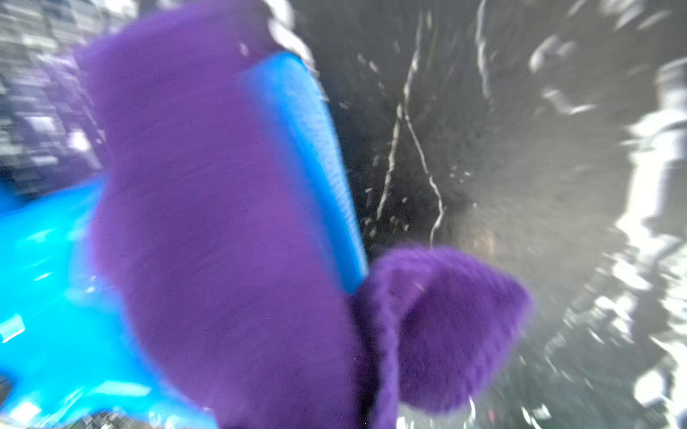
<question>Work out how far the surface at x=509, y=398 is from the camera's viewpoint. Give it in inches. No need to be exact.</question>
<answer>The surface at x=509, y=398 sits about 5in away.</answer>
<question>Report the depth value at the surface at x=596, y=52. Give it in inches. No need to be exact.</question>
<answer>That's 3in.</answer>
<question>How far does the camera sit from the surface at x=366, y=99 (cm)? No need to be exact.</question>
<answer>The camera is 9cm from the surface at x=366, y=99.</answer>
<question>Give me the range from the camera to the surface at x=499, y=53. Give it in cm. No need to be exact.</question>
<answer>The surface at x=499, y=53 sits about 7cm away.</answer>
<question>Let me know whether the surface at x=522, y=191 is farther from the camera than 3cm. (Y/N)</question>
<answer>Y</answer>
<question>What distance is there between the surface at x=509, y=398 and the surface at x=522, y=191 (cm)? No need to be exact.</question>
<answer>10cm</answer>
